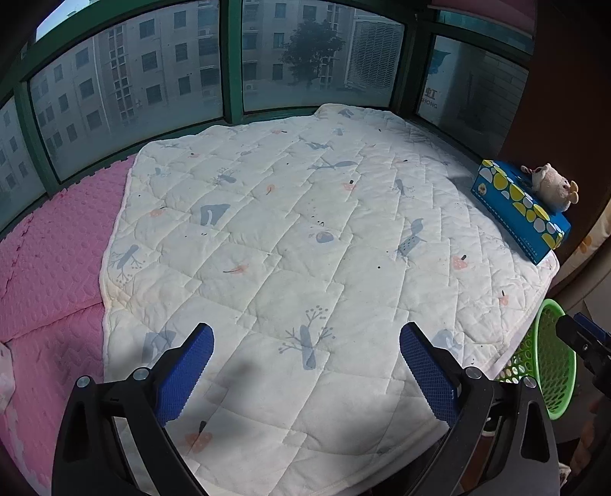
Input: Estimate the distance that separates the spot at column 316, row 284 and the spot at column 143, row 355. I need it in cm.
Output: roughly 19.9 cm
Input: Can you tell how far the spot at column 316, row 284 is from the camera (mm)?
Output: The depth is 250 mm.
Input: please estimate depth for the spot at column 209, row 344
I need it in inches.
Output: I'd estimate 4.3 in.
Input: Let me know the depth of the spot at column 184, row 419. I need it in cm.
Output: Depth: 15.0 cm.
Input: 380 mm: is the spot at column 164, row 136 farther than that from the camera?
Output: yes
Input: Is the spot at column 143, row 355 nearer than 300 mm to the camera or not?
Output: yes
